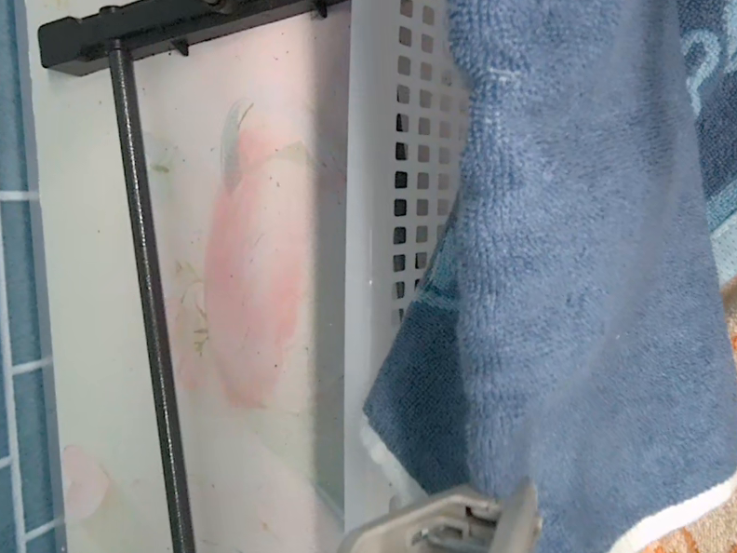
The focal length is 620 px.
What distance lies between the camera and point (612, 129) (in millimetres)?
120

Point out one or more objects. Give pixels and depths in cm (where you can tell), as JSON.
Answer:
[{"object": "blue towel", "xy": [560, 120], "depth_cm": 10.7}, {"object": "clothespin", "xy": [412, 543]}]

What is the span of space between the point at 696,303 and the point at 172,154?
1.162ft

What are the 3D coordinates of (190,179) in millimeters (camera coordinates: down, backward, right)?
(-59, -421, -110)

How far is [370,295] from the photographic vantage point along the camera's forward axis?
0.798ft

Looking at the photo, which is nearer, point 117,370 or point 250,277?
point 250,277

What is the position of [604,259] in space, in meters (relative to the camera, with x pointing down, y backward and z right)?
(-0.003, -0.124, 0.050)

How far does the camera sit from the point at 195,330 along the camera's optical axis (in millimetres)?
434

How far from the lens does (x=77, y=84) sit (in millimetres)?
464

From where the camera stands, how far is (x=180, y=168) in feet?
1.394

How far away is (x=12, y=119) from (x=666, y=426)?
49.5cm

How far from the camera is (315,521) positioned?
1.316 ft

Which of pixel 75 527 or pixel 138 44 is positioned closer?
pixel 138 44

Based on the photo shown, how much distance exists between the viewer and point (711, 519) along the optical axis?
21.8 cm

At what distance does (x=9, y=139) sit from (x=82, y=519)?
26.6cm

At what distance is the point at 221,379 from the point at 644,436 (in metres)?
0.318

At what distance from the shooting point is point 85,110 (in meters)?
0.462

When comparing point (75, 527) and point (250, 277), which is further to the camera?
point (75, 527)
